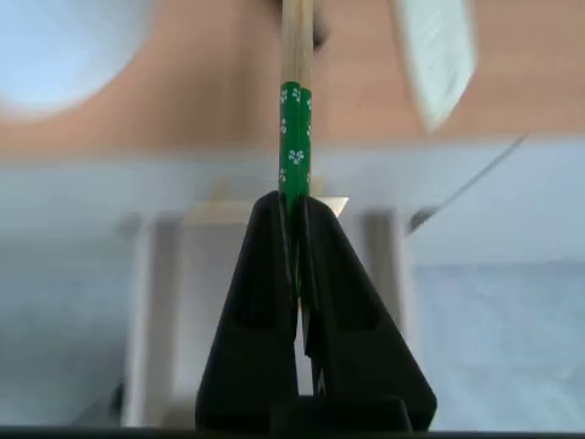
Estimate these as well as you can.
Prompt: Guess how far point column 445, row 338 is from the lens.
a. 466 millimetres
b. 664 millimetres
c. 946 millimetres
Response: c

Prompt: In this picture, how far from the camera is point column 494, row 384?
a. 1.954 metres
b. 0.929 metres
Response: b

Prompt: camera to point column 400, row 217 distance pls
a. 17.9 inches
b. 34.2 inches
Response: a

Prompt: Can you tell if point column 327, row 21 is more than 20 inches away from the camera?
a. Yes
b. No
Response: b

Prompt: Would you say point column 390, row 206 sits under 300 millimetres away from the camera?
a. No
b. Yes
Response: a

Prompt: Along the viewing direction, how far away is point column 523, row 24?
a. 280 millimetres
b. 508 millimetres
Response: a

